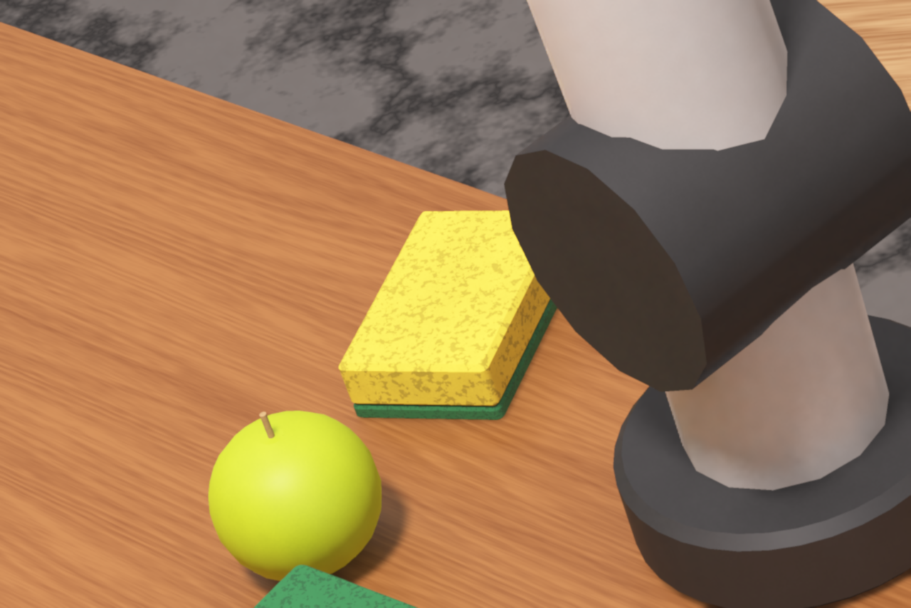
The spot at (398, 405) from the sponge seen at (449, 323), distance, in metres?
0.04 metres
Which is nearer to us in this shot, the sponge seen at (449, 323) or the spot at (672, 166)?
the spot at (672, 166)
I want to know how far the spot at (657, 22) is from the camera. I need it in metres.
1.23 metres
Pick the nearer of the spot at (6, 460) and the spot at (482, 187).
the spot at (6, 460)
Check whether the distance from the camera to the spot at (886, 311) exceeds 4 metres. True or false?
false
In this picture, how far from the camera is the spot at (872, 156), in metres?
1.28 metres
